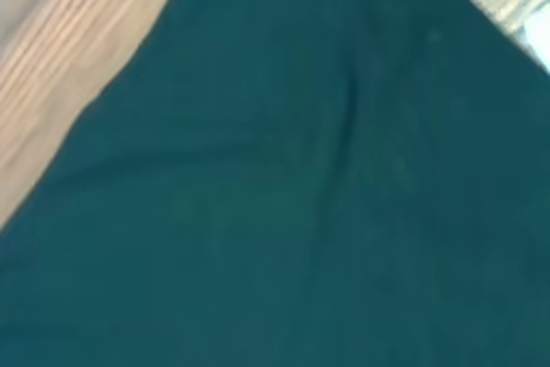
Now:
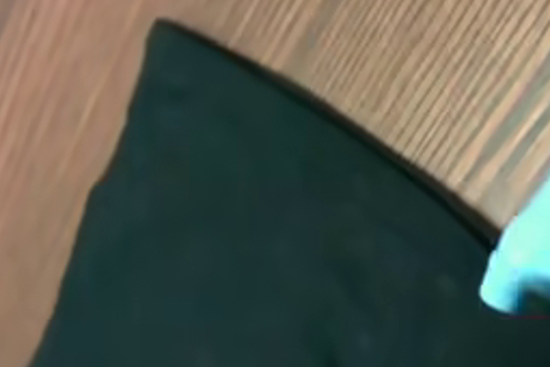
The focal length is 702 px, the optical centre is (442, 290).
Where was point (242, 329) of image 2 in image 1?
[362, 52]
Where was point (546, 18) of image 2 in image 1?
out of view
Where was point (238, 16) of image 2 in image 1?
out of view
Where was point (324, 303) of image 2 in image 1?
[430, 41]
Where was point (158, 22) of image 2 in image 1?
out of view
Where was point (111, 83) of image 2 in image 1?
out of view
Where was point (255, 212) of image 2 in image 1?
out of view
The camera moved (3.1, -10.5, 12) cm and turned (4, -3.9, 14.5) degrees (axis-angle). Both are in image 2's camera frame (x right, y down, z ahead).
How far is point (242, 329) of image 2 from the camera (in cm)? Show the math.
Same point in image 1: (362, 52)
Lens distortion: small
With the camera's turn undone = (362, 52) rotated by (-4, 3.9, -14.5) degrees = (361, 127)
Parallax in y = 127 - 329 = -202 px
Pixels from centre = 127 - 290 = -163 px
Depth = (focal length * move down - pixels from centre * move ahead) / parallax = (702 * (-10.5) - (-163) * 12) / (-202) = (-7371 - (-1956)) / (-202) = -5415 / (-202) = 26.8 cm
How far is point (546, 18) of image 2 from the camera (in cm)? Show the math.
Same point in image 1: out of view, so can't triangulate
Depth ~ 21.0 cm
